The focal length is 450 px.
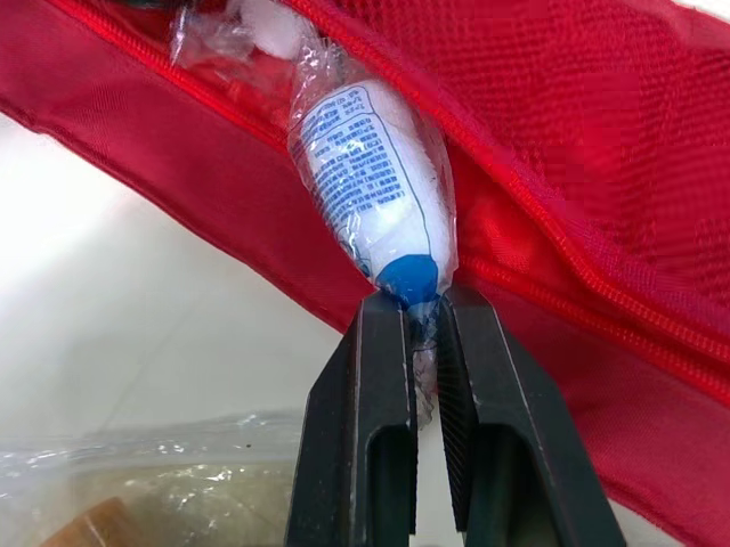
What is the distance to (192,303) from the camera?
0.385 ft

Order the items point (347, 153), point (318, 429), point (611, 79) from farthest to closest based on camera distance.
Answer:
point (611, 79) → point (347, 153) → point (318, 429)

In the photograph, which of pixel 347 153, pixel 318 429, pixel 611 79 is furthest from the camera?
pixel 611 79

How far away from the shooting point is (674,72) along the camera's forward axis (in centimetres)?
12.7

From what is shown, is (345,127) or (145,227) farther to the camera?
(145,227)

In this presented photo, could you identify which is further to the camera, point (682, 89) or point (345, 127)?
point (682, 89)

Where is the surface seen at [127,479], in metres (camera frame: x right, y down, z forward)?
(-0.055, 0.047, 0.101)

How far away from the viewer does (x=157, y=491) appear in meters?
0.100

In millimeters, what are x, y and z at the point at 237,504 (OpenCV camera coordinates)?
(-29, 52, 101)

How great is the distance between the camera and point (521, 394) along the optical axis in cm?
6.2

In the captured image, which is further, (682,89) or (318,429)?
(682,89)

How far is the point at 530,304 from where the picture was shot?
9.8cm

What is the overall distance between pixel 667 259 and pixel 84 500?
142 millimetres

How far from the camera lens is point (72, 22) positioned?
0.129 m

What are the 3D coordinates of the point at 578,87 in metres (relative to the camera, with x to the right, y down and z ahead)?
(0.056, -0.049, 0.116)

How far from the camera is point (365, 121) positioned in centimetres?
9.3

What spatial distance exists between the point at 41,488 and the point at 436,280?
100 mm

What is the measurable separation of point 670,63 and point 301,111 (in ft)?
0.359

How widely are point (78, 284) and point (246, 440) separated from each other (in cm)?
6.1

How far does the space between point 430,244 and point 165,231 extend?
0.251 ft

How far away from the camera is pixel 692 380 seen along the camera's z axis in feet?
0.299

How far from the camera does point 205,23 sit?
0.120 metres

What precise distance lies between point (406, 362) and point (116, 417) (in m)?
0.080
